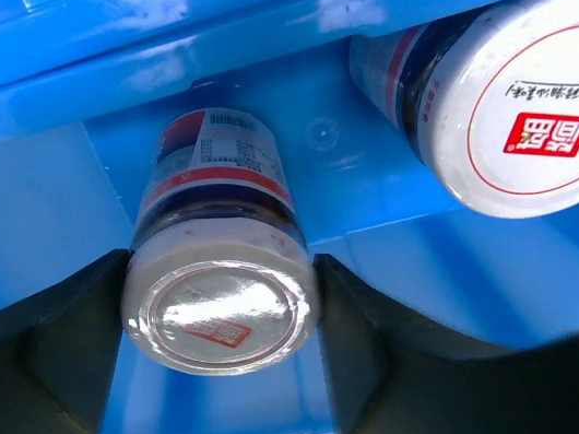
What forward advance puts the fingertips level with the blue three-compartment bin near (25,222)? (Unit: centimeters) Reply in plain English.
Depth-wise, along the approach, the blue three-compartment bin near (25,222) lies in front of the fingers by 0.9 cm.
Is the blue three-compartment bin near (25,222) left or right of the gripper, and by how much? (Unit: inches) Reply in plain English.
The lateral offset of the blue three-compartment bin near (25,222) from the gripper fingertips is 2.7 in to the left.
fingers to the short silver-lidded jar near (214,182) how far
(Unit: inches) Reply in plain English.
The short silver-lidded jar near (214,182) is located 1.3 in from the end effector's fingertips.
